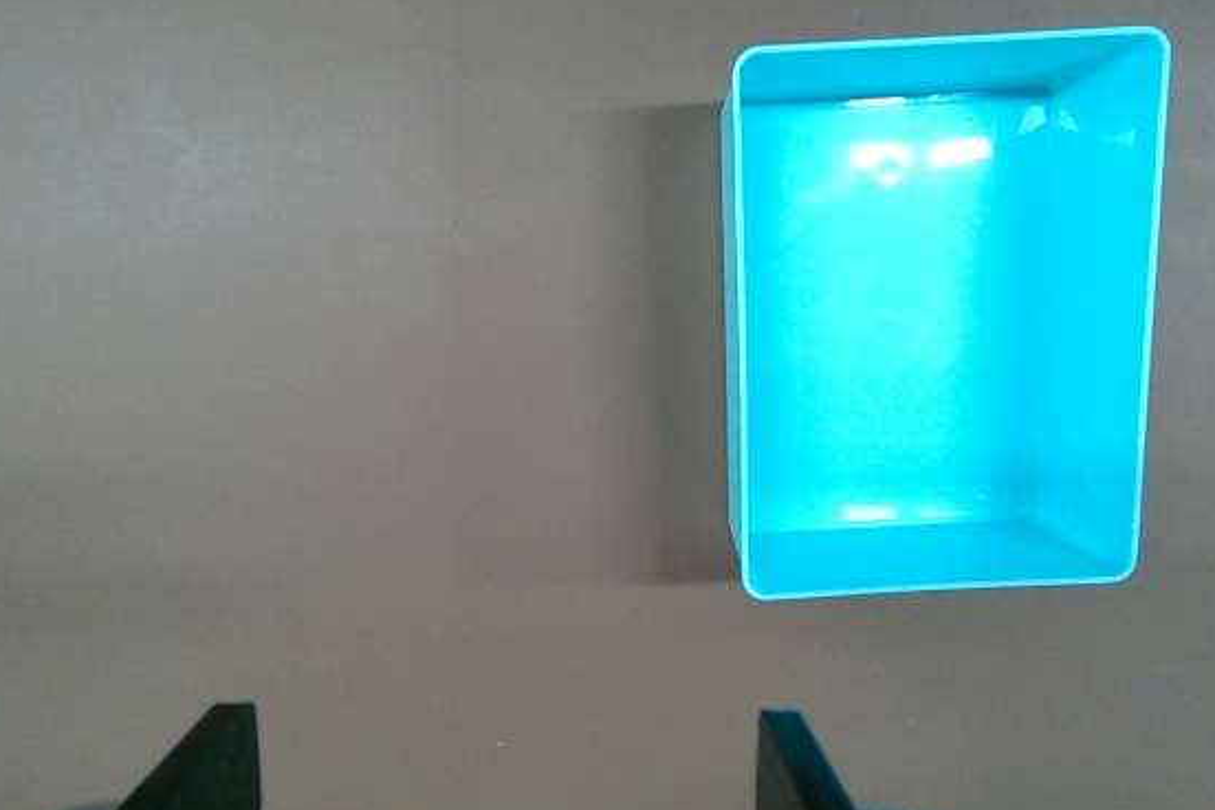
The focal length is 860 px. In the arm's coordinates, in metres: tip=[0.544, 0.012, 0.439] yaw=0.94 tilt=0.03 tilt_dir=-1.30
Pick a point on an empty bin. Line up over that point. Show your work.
Empty bin: at (943, 573)
Where the gripper would land: (564, 412)
Error right in the image ~ 0.237 m
Error up in the image ~ -0.093 m
Image right, in the arm's axes = (cos(yaw), sin(yaw)) = (cos(0.94), sin(0.94)) = (0.590, 0.808)
Image up, in the arm's axes = (-sin(yaw), cos(yaw)) = (-0.808, 0.590)
Move = error right * image right + error up * image up = 0.237 * (0.590, 0.808) + (-0.093) * (-0.808, 0.590) = (0.215, 0.137) m
Goal = tip + move = (0.544, 0.012) + (0.215, 0.137) = (0.759, 0.149) m
Length of the move = sqrt(0.215**2 + 0.137**2) = 0.255 m
Already lined up (within 0.02 m)? 0.255 >= 0.02, so no
